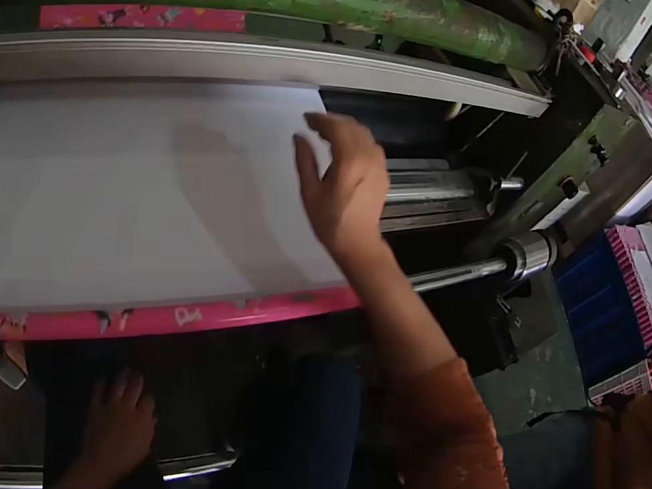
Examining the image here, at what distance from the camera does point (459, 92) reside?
48.5 centimetres

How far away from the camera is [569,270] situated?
200.7 cm

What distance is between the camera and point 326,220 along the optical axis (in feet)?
1.131

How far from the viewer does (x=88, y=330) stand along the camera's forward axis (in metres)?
0.312

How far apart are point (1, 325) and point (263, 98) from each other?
0.451 m

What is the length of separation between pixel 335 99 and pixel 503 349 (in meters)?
0.560

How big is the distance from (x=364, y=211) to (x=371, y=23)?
0.220 metres

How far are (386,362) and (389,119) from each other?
435 mm

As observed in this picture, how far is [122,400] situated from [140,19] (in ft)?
2.460

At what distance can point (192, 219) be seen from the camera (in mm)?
433

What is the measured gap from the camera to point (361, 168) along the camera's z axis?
1.097 feet

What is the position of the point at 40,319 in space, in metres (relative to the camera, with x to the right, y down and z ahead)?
(-0.243, 0.074, 0.293)

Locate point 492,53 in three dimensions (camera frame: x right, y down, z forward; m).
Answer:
(0.260, -0.258, 0.520)

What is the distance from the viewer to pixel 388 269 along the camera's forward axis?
0.348 metres

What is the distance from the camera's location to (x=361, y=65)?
40.2cm

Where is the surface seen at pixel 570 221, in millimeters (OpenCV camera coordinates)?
(1486, -83, 2150)

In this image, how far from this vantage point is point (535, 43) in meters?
0.565

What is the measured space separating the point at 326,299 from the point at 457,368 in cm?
16.2
